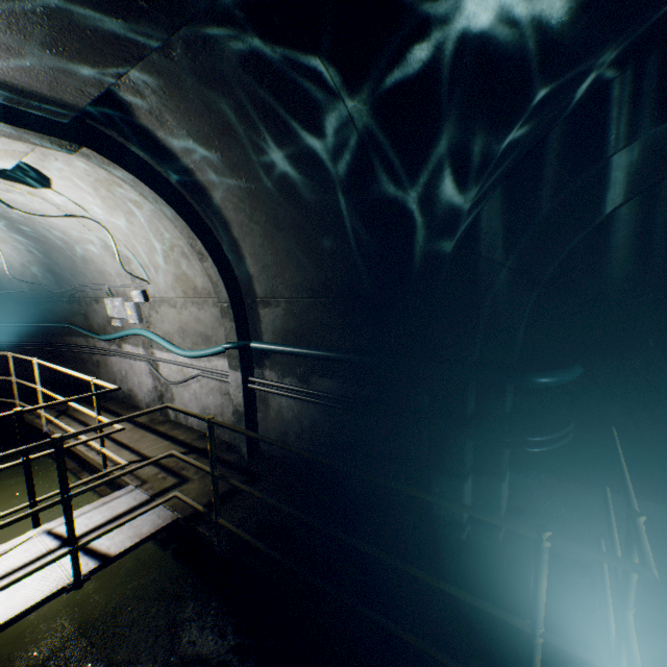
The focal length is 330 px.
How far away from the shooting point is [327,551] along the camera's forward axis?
3.01 m

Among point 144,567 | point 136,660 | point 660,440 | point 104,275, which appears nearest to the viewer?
point 660,440

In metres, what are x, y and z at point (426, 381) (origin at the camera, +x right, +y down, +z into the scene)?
(0.89, 0.46, 3.20)

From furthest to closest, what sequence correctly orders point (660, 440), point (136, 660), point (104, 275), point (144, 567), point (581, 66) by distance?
1. point (104, 275)
2. point (144, 567)
3. point (136, 660)
4. point (660, 440)
5. point (581, 66)

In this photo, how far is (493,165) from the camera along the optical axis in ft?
7.29

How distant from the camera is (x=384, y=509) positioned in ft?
11.7

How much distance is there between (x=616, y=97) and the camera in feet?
6.99

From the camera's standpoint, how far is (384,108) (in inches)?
83.8

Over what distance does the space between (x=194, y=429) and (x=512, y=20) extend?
6083 mm

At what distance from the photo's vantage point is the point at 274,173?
2922 mm

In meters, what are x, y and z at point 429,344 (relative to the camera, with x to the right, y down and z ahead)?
(0.88, 0.10, 3.03)

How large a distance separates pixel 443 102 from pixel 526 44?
459mm

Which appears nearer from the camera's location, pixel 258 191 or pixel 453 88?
pixel 453 88

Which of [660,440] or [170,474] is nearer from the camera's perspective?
[660,440]

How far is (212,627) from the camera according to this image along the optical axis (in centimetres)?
329

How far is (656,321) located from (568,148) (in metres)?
1.45

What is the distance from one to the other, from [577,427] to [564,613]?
1.37m

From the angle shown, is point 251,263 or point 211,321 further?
point 211,321

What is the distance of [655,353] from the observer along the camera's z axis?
99.6 inches

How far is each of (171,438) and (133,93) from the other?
4673 mm

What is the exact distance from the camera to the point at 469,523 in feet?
10.6

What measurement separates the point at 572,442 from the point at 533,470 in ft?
1.47

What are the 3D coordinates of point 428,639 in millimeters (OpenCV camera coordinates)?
(642, 2060, 2246)
